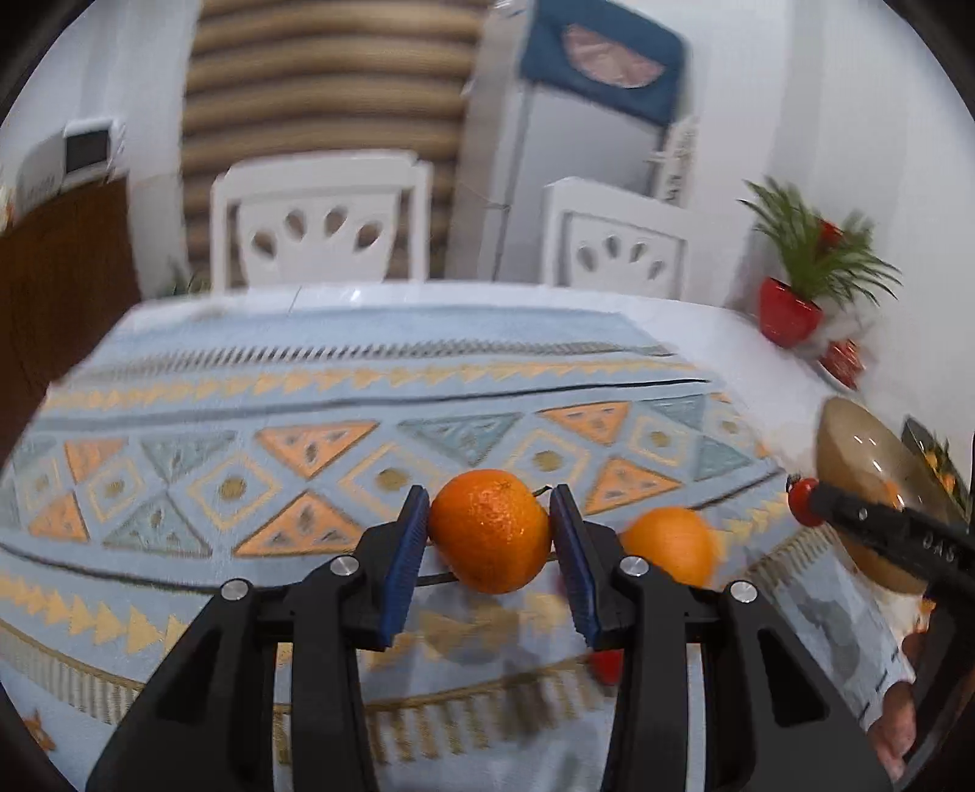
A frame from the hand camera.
The z-distance from the camera to the mandarin is 4.2in.
The mandarin has a width of 1.4in.
